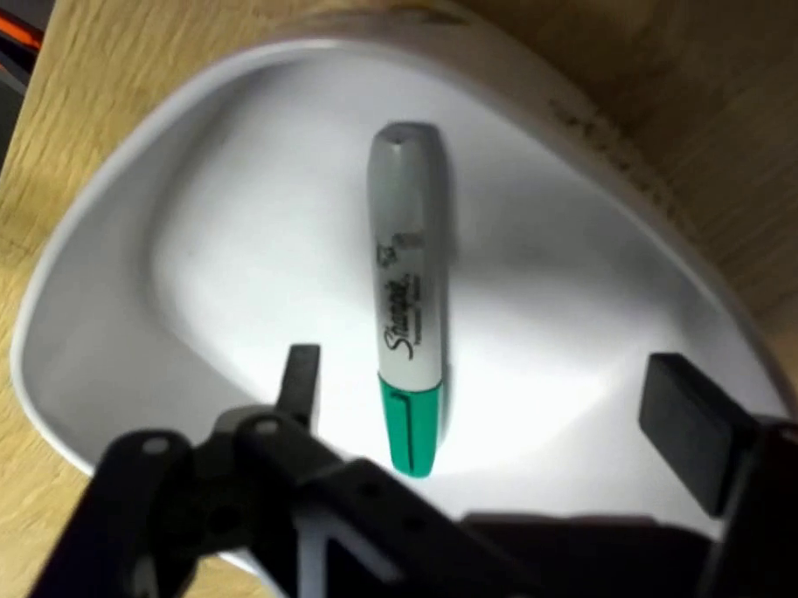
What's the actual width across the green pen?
0.019 metres
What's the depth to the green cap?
0.220 metres
